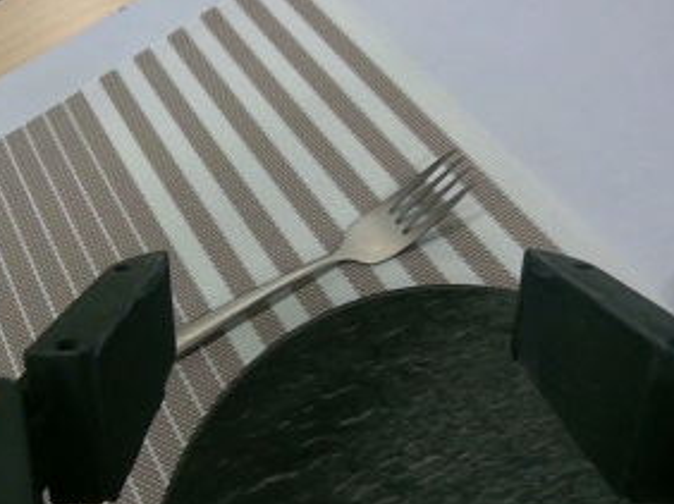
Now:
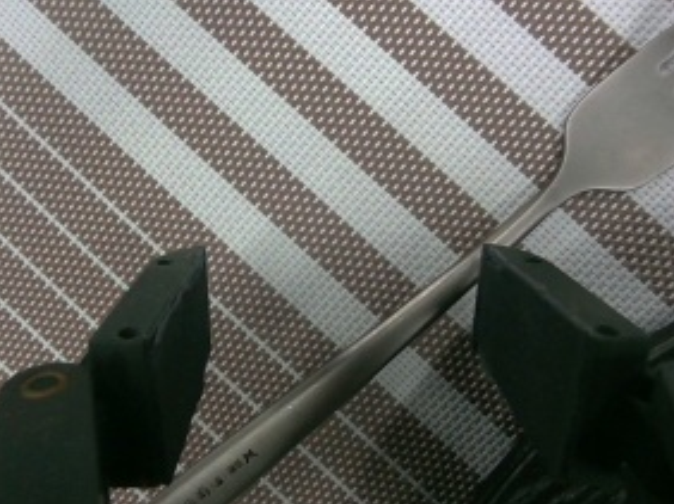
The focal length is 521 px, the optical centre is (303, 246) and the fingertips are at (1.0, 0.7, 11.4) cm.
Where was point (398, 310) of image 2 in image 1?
[246, 295]
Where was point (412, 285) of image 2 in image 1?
[254, 284]
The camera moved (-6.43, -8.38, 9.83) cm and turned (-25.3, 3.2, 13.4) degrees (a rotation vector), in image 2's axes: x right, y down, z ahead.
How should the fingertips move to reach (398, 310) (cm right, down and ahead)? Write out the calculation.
Match in image 1: (246, 295)
Lens distortion: small
Without the rotation = (246, 295) rotated by (25.3, -3.2, -13.4) degrees = (198, 76)
Parallax in y = 76 - 310 = -234 px
Pixels from centre = 76 - 246 = -170 px
Depth = (focal length * move down - pixels from centre * move ahead) / parallax = (521 * (-8.38) - (-170) * 9.83) / (-234) = (-4365.98 - (-1671.1)) / (-234) = -2694.88 / (-234) = 11.5 cm
Right of the camera = (x - centre x) * depth / focal length = (398 - 303) * 11.5 / 521 = 2.1 cm
Down from the camera = (y - centre y) * depth / focal length = (310 - 246) * 11.5 / 521 = 1.4 cm
Offset = (right, down, depth) - fingertips = (2.1, 1.4, 11.5) - (1.0, 0.7, 11.4) = (1.1, 0.7, 0.1) cm
Between the fingers? yes
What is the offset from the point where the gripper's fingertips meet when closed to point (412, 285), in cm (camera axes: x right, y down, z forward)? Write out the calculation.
Match in image 1: (254, 284)
Lens distortion: small
Without the rotation = (254, 284) rotated by (25.3, -3.2, -13.4) degrees = (203, 62)
Parallax in y = 62 - 285 = -223 px
Pixels from centre = 62 - 246 = -184 px
Depth = (focal length * move down - pixels from centre * move ahead) / parallax = (521 * (-8.38) - (-184) * 9.83) / (-223) = (-4365.98 - (-1808.72)) / (-223) = -2557.26 / (-223) = 11.5 cm
Right of the camera = (x - centre x) * depth / focal length = (412 - 303) * 11.5 / 521 = 2.4 cm
Down from the camera = (y - centre y) * depth / focal length = (285 - 246) * 11.5 / 521 = 0.9 cm
Offset = (right, down, depth) - fingertips = (2.4, 0.9, 11.5) - (1.0, 0.7, 11.4) = (1.4, 0.2, 0.1) cm
Between the fingers? yes
